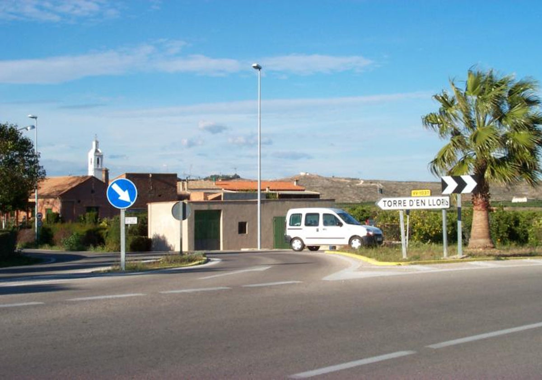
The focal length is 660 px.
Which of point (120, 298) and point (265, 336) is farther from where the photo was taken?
point (120, 298)

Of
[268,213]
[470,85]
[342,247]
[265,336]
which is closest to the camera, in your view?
[265,336]

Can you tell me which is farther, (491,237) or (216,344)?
(491,237)

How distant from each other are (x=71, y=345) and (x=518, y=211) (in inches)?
1101

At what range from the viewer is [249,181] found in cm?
7631

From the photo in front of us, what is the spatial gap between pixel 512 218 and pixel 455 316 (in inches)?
890

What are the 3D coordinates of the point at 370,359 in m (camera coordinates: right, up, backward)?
(1.09, -1.86, -7.21)

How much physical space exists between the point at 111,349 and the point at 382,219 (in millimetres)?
29183

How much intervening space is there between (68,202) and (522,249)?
4981 cm

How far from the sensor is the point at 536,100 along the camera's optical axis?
70.0 feet

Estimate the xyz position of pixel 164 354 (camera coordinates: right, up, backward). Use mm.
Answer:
(-1191, -1831, -7336)

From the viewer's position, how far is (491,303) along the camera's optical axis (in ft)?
36.4

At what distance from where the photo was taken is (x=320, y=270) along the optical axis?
1708 cm

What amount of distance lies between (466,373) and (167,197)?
58.6 meters

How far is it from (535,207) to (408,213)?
27.2 metres

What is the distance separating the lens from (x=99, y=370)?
263 inches

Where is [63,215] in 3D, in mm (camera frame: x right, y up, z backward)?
(-20145, -2477, -63844)

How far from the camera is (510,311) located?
10281 mm

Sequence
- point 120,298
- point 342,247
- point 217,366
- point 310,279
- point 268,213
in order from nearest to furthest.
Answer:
point 217,366 → point 120,298 → point 310,279 → point 342,247 → point 268,213

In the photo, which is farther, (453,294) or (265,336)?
(453,294)

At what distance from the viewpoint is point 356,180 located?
73.3m

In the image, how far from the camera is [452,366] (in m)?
6.94

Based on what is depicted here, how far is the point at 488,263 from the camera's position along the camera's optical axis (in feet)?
59.9
